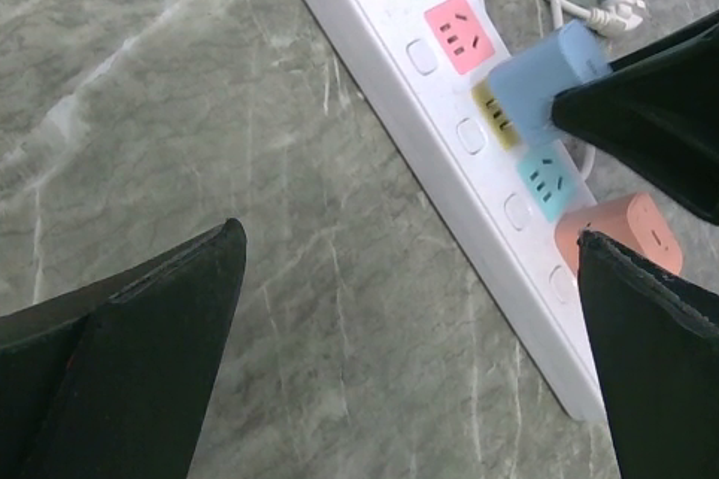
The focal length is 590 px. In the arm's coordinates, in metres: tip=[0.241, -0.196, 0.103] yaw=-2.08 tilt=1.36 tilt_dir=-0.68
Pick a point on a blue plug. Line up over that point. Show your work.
Blue plug: pixel (569, 58)
Going straight down, the gripper lands at: (258, 296)
Error right in the picture: about 0.079 m
Error up in the picture: about 0.094 m
Picture right, in the arm's axes = (cos(yaw), sin(yaw)) = (cos(-2.08), sin(-2.08)) = (-0.487, -0.873)
Picture up, in the arm's axes = (-sin(yaw), cos(yaw)) = (0.873, -0.487)
Move = error right * picture right + error up * picture up = 0.079 * (-0.487, -0.873) + 0.094 * (0.873, -0.487) = (0.044, -0.115) m
Target = tip + move = (0.241, -0.196) + (0.044, -0.115) = (0.285, -0.311) m
Length of the move = sqrt(0.044^2 + (-0.115)^2) = 0.123 m
Already lined up (within 0.02 m)? 0.123 >= 0.02, so no
